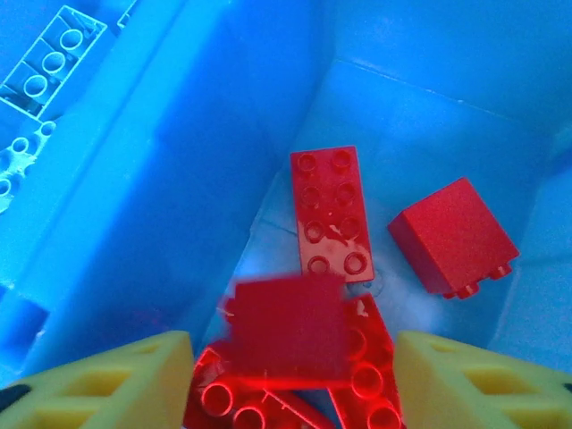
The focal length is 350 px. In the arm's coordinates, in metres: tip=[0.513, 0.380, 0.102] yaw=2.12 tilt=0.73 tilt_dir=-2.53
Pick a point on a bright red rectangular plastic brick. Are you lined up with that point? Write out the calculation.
Bright red rectangular plastic brick: pixel (289, 339)
Where the gripper would land, going straight down: (298, 339)
Offset right in the image: about -0.004 m
Offset up in the image: about 0.000 m
Image right, in the arm's axes = (cos(yaw), sin(yaw)) = (cos(2.12), sin(2.12)) = (-0.522, 0.853)
Image up, in the arm's axes = (-sin(yaw), cos(yaw)) = (-0.853, -0.522)
Move = offset right * image right + offset up * image up = -0.004 * (-0.522, 0.853) + 0.000 * (-0.853, -0.522) = (0.002, -0.003) m
Target = tip + move = (0.513, 0.380) + (0.002, -0.003) = (0.515, 0.377) m
Distance to move = sqrt(0.002^2 + (-0.003)^2) = 0.004 m
Lined up (within 0.02 m)? 0.004 < 0.02, so yes
